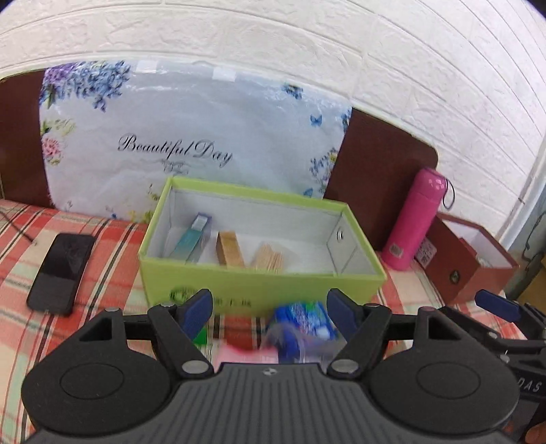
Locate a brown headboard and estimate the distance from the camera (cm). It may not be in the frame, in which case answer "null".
<379, 178>, 39.9 centimetres
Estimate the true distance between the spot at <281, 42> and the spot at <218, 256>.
31.5 centimetres
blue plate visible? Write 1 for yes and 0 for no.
0
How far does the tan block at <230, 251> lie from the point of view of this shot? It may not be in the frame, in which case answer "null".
33.5 centimetres
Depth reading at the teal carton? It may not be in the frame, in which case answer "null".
32.3 centimetres
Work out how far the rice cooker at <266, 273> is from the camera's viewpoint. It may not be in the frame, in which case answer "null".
null
